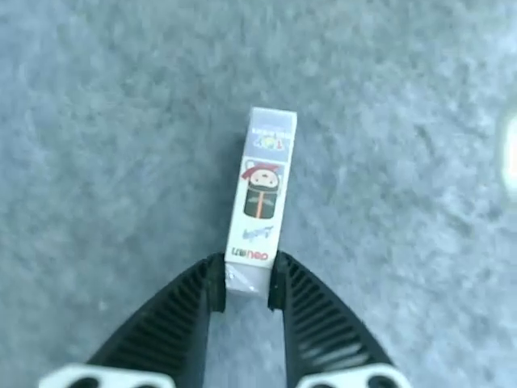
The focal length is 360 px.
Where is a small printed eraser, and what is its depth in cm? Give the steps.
Position in the image: (257, 214)
Edge pixels: (244, 291), (275, 110)
Size in the image = √((275 − 244)² + (291 − 110)²) = 184 px
Actual size ≈ 5.8 cm
Depth = focal length × actual size ÷ size in the image = 360 × 5.8 ÷ 184 = 11.3 cm
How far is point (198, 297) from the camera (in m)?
0.102
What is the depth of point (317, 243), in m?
0.133
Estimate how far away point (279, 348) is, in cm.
13.2
